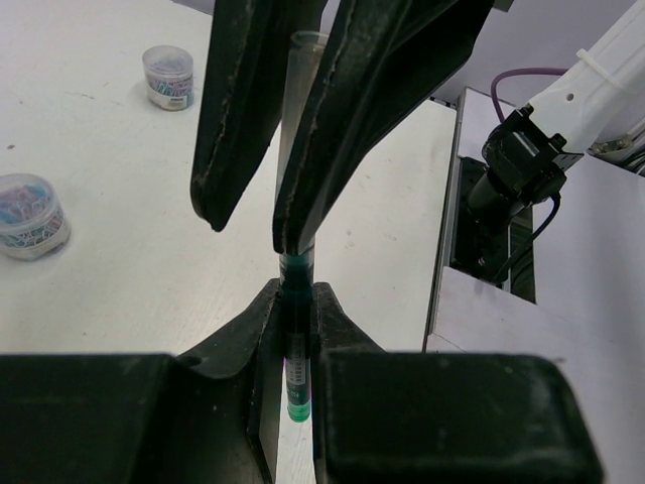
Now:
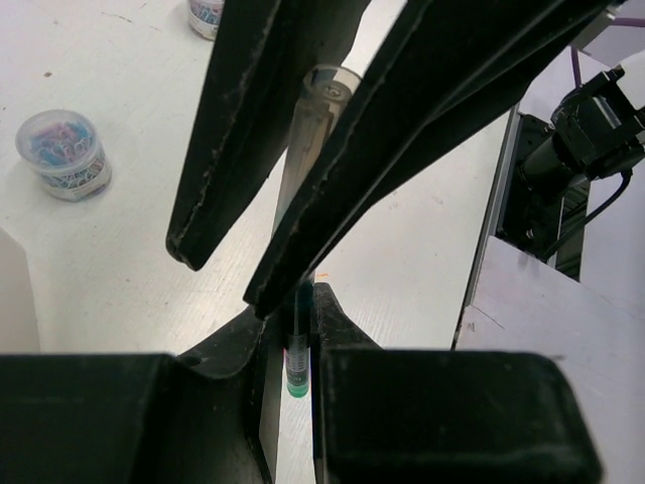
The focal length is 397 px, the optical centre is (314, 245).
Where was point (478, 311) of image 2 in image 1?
[440, 338]
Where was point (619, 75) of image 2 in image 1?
[529, 111]
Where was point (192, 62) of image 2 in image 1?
[151, 129]
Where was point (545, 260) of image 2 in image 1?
[500, 285]
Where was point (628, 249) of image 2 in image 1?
[577, 270]
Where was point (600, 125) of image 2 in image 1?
[522, 154]
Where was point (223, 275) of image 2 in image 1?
[182, 322]
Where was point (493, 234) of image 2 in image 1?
[447, 265]
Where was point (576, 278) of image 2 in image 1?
[533, 300]
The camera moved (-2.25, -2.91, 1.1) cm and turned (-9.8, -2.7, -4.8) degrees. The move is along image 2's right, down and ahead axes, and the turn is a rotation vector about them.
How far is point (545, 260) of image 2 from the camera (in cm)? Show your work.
Match in image 1: (500, 285)
Lens distortion: small
Without the rotation = (500, 285) rotated by (9.8, 2.7, 4.8) degrees = (521, 234)
Disparity in y = 234 - 260 = -26 px
Pixels from centre = 234 - 245 = -11 px
Depth = (focal length * move down - pixels from centre * move ahead) / disparity = (397 * (-2.91) - (-11) * 1.1) / (-26) = (-1155.27 - (-12.1)) / (-26) = -1143.17 / (-26) = 44.0 cm
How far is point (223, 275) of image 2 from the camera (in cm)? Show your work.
Match in image 1: (182, 322)
Lens distortion: small
Without the rotation = (182, 322) rotated by (9.8, 2.7, 4.8) degrees = (201, 242)
Disparity in y = 242 - 275 = -33 px
Pixels from centre = 242 - 245 = -3 px
Depth = (focal length * move down - pixels from centre * move ahead) / disparity = (397 * (-2.91) - (-3) * 1.1) / (-33) = (-1155.27 - (-3.3)) / (-33) = -1151.97 / (-33) = 34.9 cm
